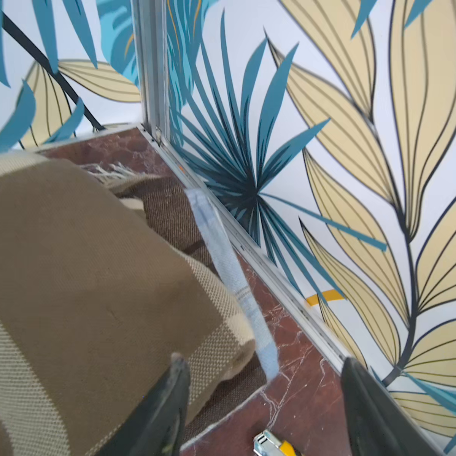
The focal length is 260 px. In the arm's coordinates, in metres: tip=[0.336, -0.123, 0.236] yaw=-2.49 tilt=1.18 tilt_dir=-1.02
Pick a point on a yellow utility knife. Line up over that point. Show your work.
Yellow utility knife: at (263, 442)
Where the gripper would land: (214, 420)
Gap right in the image ≈ 0.055 m
Gap up in the image ≈ -0.012 m
Image right, in the arm's axes = (cos(yaw), sin(yaw)) = (cos(-2.49), sin(-2.49)) = (-0.795, -0.606)
Image up, in the arm's axes = (-sin(yaw), cos(yaw)) = (0.606, -0.795)
Move = gap right × image right + gap up × image up = 0.055 × (-0.795, -0.606) + (-0.012) × (0.606, -0.795) = (-0.051, -0.024) m
New position = tip + move = (0.336, -0.123) + (-0.051, -0.024) = (0.285, -0.147) m
Distance to move = √((-0.051)² + (-0.024)²) = 0.056 m
Lined up before moving (within 0.02 m)? 0.056 ≥ 0.02, so no
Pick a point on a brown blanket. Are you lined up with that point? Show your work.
Brown blanket: at (7, 365)
Where the gripper would land: (214, 420)
Gap right in the image ≈ -0.143 m
Gap up in the image ≈ 0.019 m
Image right, in the arm's axes = (cos(yaw), sin(yaw)) = (cos(-2.49), sin(-2.49)) = (-0.795, -0.606)
Image up, in the arm's axes = (-sin(yaw), cos(yaw)) = (0.606, -0.795)
Move = gap right × image right + gap up × image up = -0.143 × (-0.795, -0.606) + 0.019 × (0.606, -0.795) = (0.125, 0.072) m
New position = tip + move = (0.336, -0.123) + (0.125, 0.072) = (0.461, -0.051) m
Distance to move = √(0.125² + 0.072²) = 0.144 m
Lined up (within 0.02 m)? 0.144 ≥ 0.02, so no
